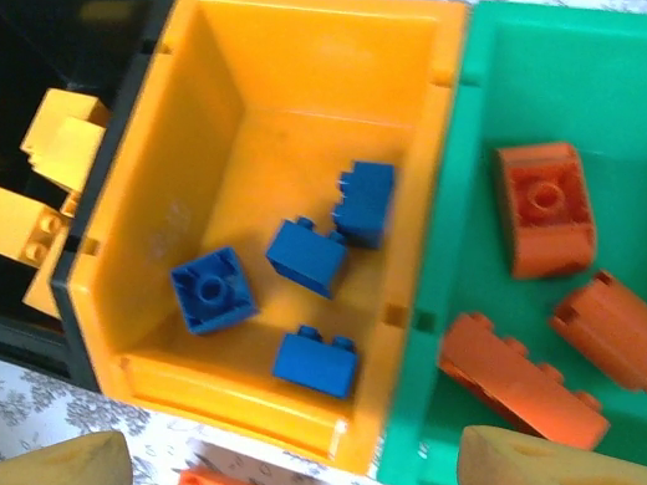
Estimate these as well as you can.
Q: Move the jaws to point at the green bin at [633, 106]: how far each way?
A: right 5.5 inches / up 1.9 inches
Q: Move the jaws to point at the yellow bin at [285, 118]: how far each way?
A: left 0.1 inches / up 1.3 inches
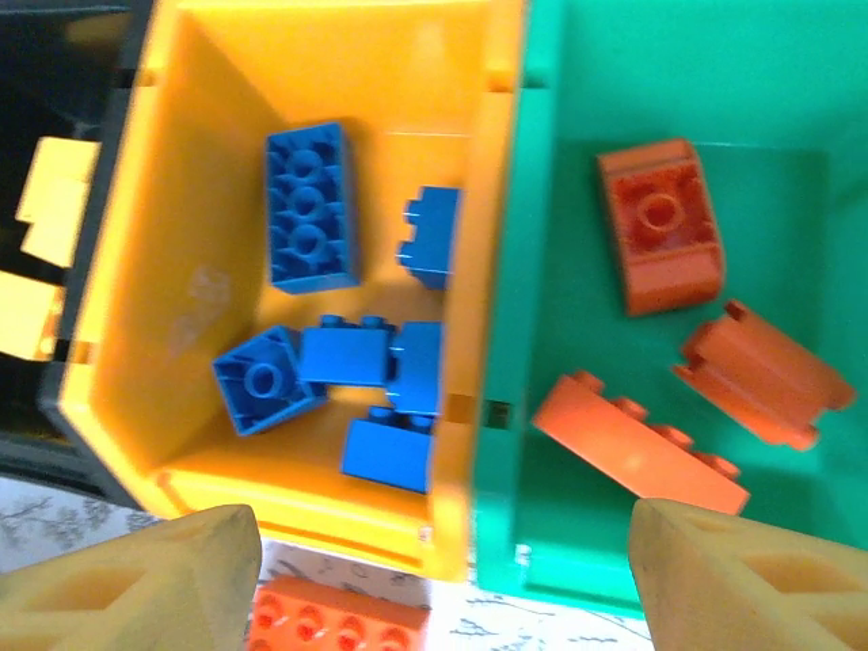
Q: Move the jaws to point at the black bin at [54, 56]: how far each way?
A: left 6.0 inches / up 3.2 inches
